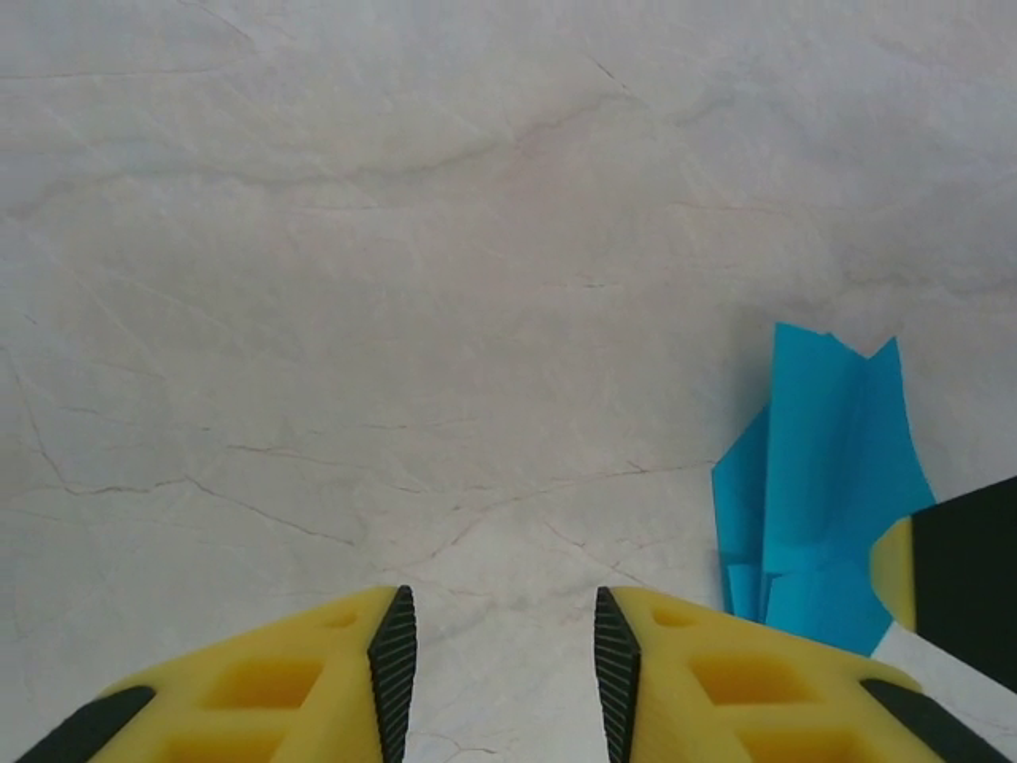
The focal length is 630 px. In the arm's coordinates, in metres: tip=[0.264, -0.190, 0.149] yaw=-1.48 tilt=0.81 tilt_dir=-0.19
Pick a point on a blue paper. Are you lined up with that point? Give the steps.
Blue paper: pixel (820, 472)
Spot straight below the gripper: (395, 602)
Gap right in the picture: about 0.173 m
Gap up in the picture: about 0.048 m
Picture right, in the arm's axes = (cos(yaw), sin(yaw)) = (cos(-1.48), sin(-1.48)) = (0.091, -0.996)
Picture up, in the arm's axes = (-sin(yaw), cos(yaw)) = (0.996, 0.091)
Move = gap right * picture right + gap up * picture up = 0.173 * (0.091, -0.996) + 0.048 * (0.996, 0.091) = (0.064, -0.168) m
New position = tip + move = (0.264, -0.190) + (0.064, -0.168) = (0.328, -0.358) m
Distance to move = sqrt(0.064^2 + (-0.168)^2) = 0.180 m
Lined up (within 0.02 m)? 0.180 >= 0.02, so no
